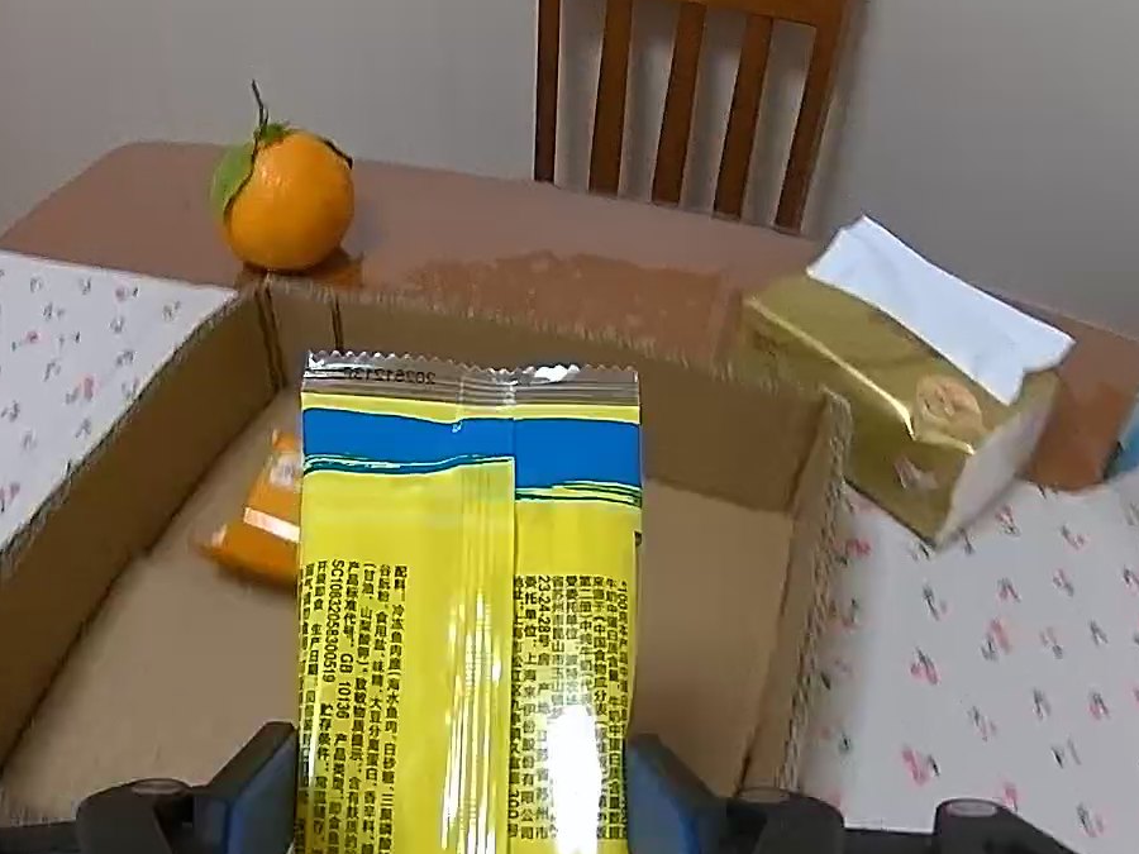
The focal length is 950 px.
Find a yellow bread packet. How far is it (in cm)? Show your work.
Location: (471, 505)
Edge pixels: (300, 676), (628, 687)
Size in the image = √((628 - 300)² + (687 - 676)²) = 328 px
Physical size ≈ 5.2 cm
Depth = focal length · physical size / size in the image = 950 · 5.2 / 328 = 15.1 cm
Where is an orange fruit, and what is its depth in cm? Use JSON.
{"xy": [281, 191], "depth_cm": 48.9}
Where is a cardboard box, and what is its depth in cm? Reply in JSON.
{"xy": [105, 654], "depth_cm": 33.4}
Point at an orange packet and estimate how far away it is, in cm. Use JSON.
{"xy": [260, 545], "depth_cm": 33.6}
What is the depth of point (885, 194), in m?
1.111
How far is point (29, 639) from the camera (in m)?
0.307
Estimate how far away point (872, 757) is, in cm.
31.7
